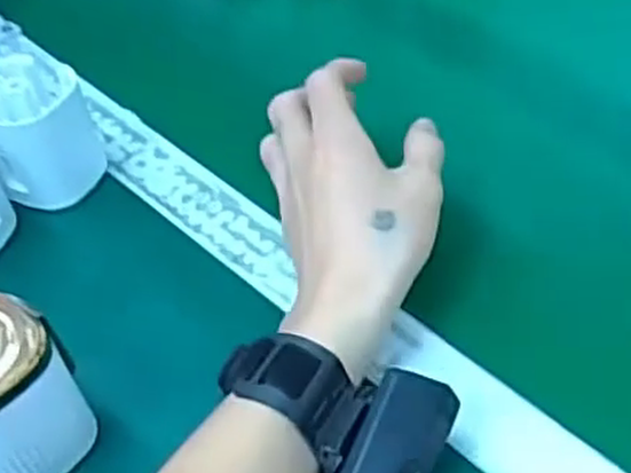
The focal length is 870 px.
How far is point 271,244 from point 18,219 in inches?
5.54

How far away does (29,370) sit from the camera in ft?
1.172

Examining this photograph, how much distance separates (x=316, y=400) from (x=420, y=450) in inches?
1.84

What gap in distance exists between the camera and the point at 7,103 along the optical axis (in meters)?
0.485

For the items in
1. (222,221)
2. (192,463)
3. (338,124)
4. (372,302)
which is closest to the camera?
(192,463)

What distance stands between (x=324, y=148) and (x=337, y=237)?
5.0 centimetres

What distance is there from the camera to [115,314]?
456 millimetres

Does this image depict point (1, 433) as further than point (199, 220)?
No

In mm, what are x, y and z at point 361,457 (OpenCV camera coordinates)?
(18, 87, 339)

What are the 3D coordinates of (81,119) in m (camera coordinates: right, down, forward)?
(-0.131, -0.066, 0.518)

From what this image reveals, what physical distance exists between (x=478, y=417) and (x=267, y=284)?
0.439ft

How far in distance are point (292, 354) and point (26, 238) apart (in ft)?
0.699

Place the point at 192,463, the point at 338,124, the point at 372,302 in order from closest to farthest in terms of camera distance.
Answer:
the point at 192,463, the point at 372,302, the point at 338,124

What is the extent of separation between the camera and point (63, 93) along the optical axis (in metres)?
0.487

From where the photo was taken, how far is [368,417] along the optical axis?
0.350m

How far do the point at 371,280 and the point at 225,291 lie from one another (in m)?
0.104

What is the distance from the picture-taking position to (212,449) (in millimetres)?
329

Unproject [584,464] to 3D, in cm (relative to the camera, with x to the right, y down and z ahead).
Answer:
(12.0, 10.2, 37.5)

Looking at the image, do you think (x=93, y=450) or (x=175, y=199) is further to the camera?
(x=175, y=199)

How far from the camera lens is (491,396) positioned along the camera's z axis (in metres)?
0.401

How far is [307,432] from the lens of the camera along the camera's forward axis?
1.144 ft

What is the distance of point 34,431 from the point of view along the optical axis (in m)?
0.390

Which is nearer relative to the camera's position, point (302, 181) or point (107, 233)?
point (302, 181)
